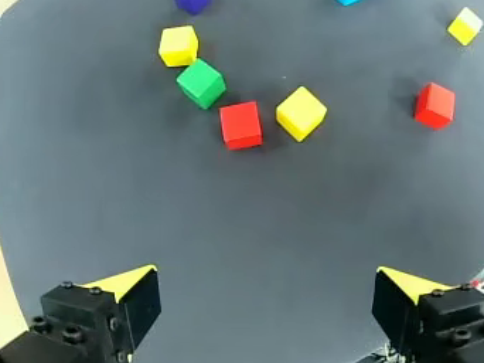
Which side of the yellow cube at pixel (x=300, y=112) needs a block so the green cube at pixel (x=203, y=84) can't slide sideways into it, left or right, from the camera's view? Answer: left
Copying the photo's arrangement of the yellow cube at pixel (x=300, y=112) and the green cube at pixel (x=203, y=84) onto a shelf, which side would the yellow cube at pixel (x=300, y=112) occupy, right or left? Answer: right
